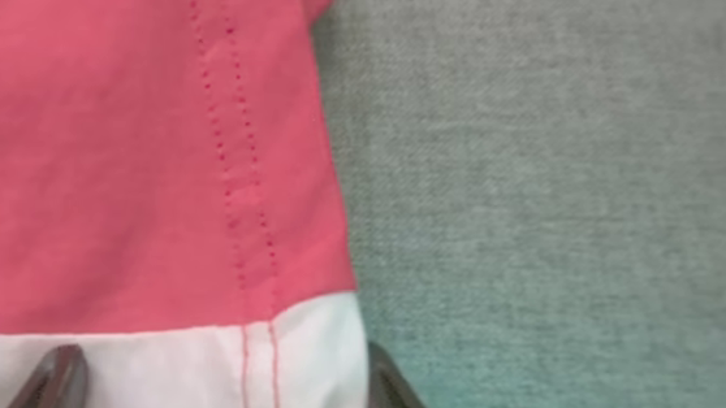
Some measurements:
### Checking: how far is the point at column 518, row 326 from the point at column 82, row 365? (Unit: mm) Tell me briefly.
Roughly 70mm in a straight line.

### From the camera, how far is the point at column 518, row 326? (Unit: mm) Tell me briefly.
I'd say 111mm.

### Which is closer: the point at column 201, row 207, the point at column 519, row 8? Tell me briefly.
The point at column 201, row 207 is closer to the camera.

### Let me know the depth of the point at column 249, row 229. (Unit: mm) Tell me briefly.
It's 101mm away.

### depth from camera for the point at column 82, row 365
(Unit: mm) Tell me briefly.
About 89mm.

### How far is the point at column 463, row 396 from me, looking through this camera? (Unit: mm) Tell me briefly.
Estimated at 104mm.

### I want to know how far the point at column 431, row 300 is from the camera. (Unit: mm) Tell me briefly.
111mm or so.

